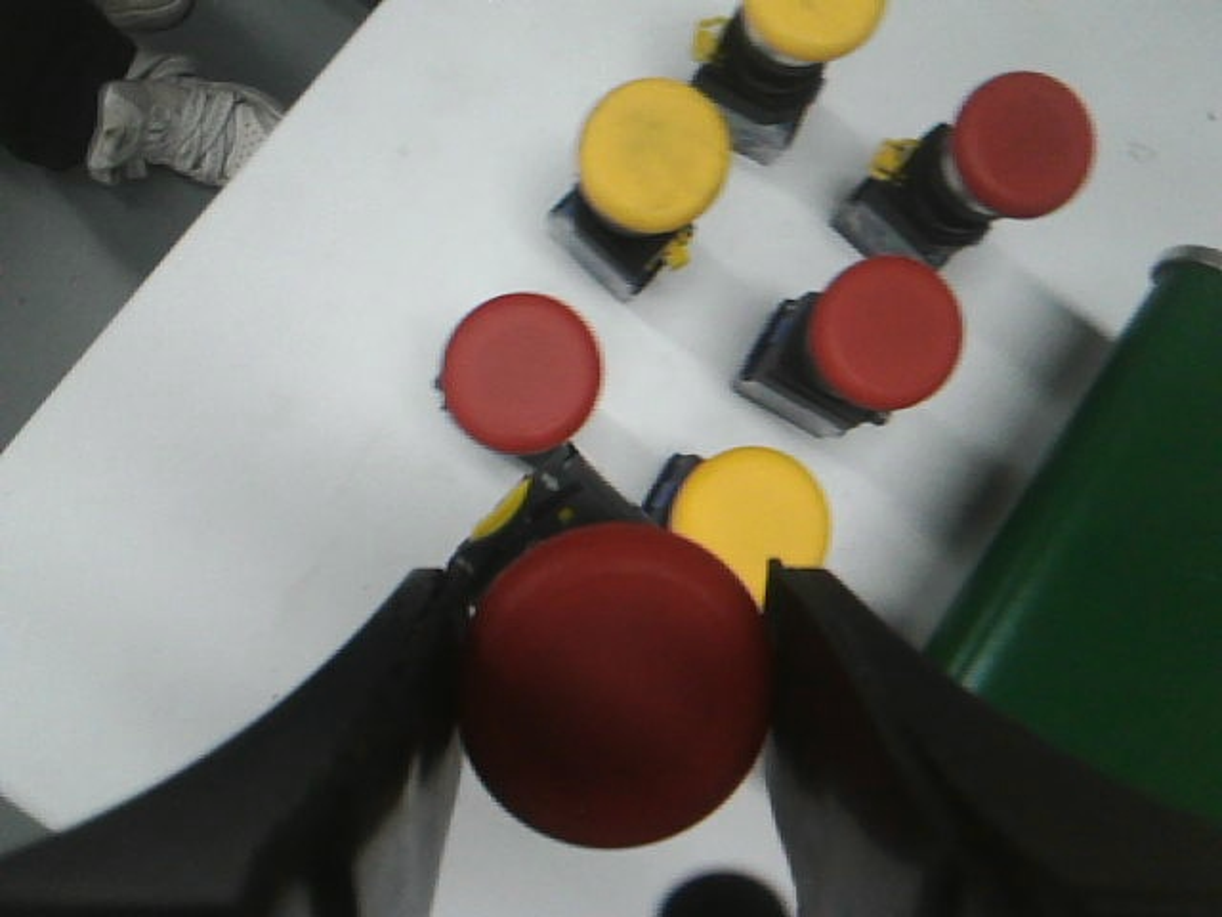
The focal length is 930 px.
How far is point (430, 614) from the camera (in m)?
0.107
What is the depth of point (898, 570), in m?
0.300
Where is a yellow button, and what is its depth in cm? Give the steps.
Location: (655, 138)
Opposite edges: (654, 79), (654, 232)
Size in the image = 232 - 79 = 153 px
Real size ≈ 3.8 cm
Distance = focal length * real size / size in the image = 930 * 3.8 / 153 = 23.1 cm
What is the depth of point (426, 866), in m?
0.101
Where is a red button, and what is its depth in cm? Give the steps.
Location: (520, 383)
Opposite edges: (465, 317), (577, 429)
Size in the image = sqrt((577 - 465)^2 + (429 - 317)^2) = 158 px
Real size ≈ 3.7 cm
Distance = focal length * real size / size in the image = 930 * 3.7 / 158 = 21.8 cm
